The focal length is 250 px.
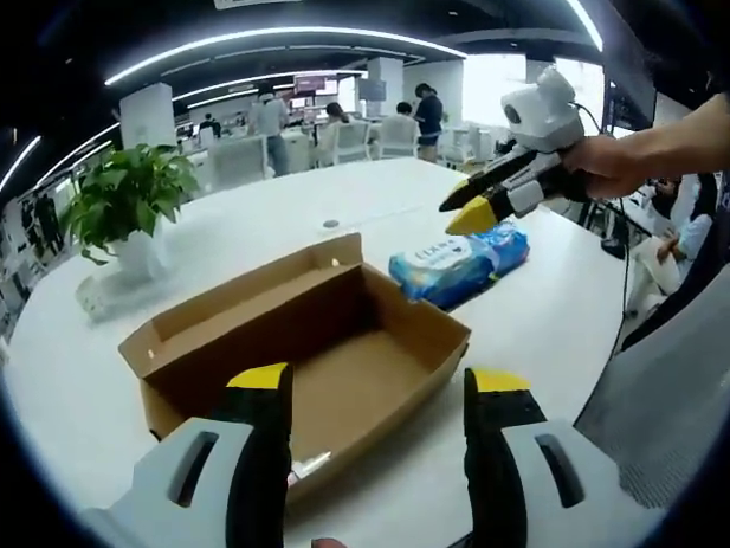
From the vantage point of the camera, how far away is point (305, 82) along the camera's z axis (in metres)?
2.58

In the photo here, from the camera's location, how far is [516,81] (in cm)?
333.5

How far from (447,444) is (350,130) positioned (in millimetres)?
2962

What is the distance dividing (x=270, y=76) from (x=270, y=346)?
22.088ft

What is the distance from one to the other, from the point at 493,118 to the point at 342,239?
5.64m

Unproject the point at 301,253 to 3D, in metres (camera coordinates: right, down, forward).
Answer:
(-0.106, -0.033, 0.407)

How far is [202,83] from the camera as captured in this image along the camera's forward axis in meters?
3.50

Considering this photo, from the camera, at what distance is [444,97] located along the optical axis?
4.83 meters

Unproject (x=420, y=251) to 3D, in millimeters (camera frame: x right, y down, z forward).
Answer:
(83, -33, 367)

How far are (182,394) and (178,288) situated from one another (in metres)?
0.30

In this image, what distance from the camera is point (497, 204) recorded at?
19.1 cm

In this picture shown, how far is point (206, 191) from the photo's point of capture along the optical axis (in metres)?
1.52

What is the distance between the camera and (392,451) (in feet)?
0.66

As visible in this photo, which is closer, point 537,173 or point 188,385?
point 537,173

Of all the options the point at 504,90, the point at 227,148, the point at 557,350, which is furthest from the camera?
the point at 504,90

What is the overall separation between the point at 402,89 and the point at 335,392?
7.59 metres

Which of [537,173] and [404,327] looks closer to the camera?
[537,173]

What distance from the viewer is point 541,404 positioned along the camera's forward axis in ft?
0.70

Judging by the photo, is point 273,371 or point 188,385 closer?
point 273,371

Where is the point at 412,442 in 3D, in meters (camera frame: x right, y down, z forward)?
(0.046, 0.168, 0.206)

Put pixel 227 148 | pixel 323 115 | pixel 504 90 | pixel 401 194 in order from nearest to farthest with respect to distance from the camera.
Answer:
pixel 401 194 < pixel 227 148 < pixel 323 115 < pixel 504 90

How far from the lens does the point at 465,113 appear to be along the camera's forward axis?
4.52 meters

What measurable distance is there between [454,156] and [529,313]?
3828 mm
